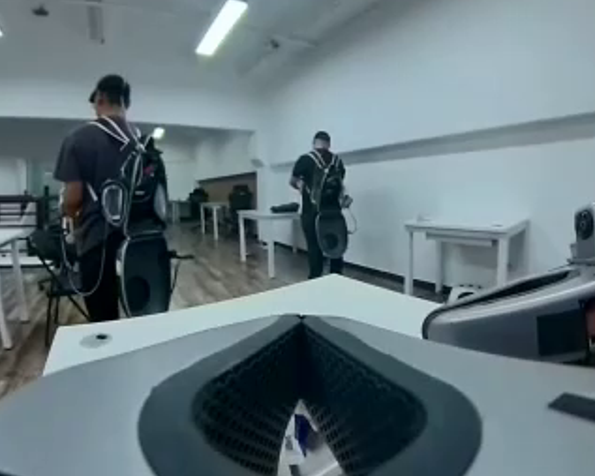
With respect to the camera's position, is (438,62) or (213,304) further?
(438,62)

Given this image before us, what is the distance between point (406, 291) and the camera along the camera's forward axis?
2.364m

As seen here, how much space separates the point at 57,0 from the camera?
5.490 ft

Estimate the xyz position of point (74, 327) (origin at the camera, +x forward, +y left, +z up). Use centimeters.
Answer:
(54.0, 48.7, -21.7)

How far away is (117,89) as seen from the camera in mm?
1127

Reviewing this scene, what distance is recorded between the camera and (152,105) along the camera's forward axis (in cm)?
378.6

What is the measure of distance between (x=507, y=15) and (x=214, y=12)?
3.345 m

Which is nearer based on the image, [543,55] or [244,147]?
[543,55]

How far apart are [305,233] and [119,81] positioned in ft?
6.843

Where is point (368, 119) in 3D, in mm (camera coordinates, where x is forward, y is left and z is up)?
(2900, -803, 1306)

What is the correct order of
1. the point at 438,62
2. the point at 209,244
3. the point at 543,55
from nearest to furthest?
the point at 543,55
the point at 438,62
the point at 209,244

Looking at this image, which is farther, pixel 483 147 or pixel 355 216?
pixel 355 216

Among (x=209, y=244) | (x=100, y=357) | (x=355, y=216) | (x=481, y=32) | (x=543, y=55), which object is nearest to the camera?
(x=100, y=357)

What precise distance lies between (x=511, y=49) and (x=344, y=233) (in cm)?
216.3

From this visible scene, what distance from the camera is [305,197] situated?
2.712m

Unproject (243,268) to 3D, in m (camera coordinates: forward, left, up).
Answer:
(3.712, 0.704, -0.413)

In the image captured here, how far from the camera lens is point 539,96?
1533 mm

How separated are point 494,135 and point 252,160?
13.022 feet

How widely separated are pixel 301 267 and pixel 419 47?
9.530ft

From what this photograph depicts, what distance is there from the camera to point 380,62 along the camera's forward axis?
2618 millimetres

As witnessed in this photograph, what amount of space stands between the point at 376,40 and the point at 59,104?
4.371 meters

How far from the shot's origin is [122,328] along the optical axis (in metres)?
0.569

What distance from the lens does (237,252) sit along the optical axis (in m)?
4.635
